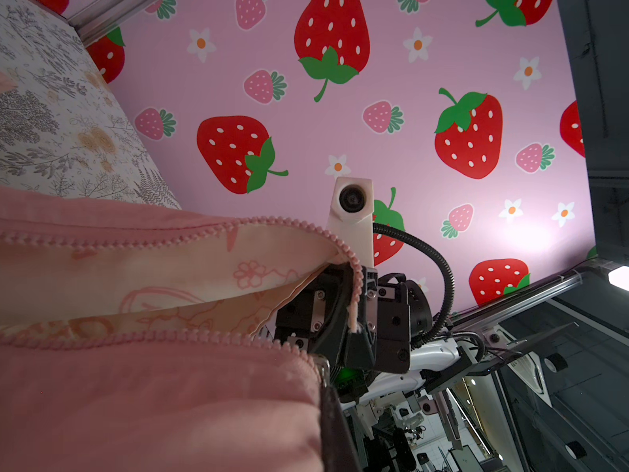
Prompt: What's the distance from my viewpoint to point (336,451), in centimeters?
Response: 6.4 cm.

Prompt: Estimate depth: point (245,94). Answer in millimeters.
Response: 627 mm.

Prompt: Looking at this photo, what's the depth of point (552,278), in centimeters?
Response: 73.4 cm.

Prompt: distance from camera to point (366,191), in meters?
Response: 0.218 m.

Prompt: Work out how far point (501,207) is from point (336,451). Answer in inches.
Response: 31.5 in.

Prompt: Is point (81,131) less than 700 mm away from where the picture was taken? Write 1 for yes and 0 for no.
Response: 1

